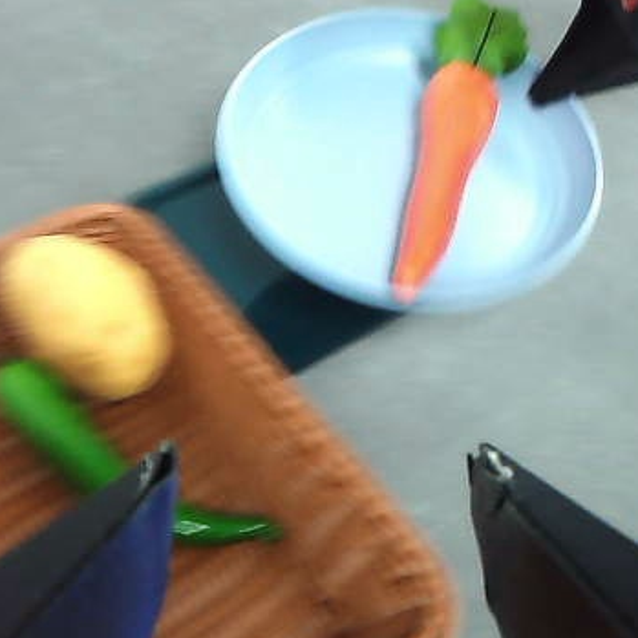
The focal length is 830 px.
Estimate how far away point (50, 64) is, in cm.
62.3
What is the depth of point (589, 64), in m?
0.514
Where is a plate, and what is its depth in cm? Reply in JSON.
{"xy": [319, 117], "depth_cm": 57.6}
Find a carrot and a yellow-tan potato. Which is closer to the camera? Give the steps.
Carrot: pixel (481, 44), depth ≈ 56.0 cm
Yellow-tan potato: pixel (83, 306), depth ≈ 40.3 cm
Depths: 40.3 < 56.0
Closer to the camera: yellow-tan potato
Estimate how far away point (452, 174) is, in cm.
52.4
